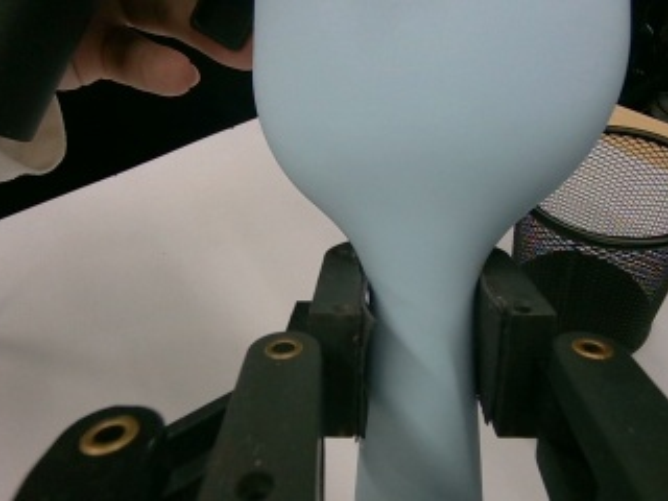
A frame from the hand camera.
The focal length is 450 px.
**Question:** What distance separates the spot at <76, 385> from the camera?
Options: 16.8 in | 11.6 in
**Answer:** 11.6 in

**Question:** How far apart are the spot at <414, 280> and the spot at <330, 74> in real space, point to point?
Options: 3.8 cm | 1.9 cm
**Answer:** 3.8 cm

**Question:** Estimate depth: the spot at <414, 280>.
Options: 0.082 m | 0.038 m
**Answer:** 0.082 m

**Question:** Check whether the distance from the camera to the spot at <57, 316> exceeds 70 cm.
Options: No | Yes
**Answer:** No

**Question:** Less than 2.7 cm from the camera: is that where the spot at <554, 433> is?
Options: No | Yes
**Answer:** No

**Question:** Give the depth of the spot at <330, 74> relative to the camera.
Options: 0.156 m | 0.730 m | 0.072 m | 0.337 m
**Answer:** 0.072 m

